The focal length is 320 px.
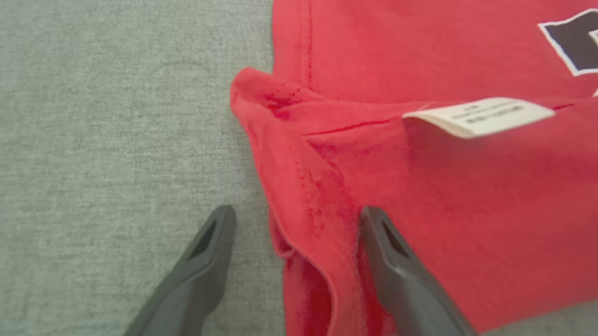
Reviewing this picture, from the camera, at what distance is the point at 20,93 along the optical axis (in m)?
0.121

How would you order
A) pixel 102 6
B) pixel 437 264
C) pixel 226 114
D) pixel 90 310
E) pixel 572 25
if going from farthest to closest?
pixel 572 25 > pixel 102 6 > pixel 226 114 > pixel 437 264 > pixel 90 310

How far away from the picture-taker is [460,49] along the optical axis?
162 millimetres

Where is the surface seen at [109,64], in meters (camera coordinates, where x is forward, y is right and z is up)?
(0.133, -0.077, 0.042)

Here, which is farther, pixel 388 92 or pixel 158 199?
pixel 388 92

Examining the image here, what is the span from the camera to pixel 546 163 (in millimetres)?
122

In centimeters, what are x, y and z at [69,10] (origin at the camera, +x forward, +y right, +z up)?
(15.4, -10.8, 7.5)

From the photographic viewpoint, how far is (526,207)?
0.116 metres

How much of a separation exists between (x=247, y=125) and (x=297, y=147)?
0.020 meters

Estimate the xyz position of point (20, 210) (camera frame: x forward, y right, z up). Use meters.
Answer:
(0.095, -0.087, -0.013)

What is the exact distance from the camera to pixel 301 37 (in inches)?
6.09

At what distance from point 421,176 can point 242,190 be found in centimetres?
6.4

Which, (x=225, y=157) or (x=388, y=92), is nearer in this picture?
(x=225, y=157)

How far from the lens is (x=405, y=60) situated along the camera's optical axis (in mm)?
154

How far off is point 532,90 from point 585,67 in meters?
0.040

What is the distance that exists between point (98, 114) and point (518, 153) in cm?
15.6

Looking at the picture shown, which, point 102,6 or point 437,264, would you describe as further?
point 102,6

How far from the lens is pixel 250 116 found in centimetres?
11.7

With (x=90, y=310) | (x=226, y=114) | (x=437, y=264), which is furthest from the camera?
(x=226, y=114)

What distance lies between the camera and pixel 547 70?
0.160 m

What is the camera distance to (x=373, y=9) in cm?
17.3

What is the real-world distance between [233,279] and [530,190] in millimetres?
111

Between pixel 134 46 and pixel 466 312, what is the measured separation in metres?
0.164
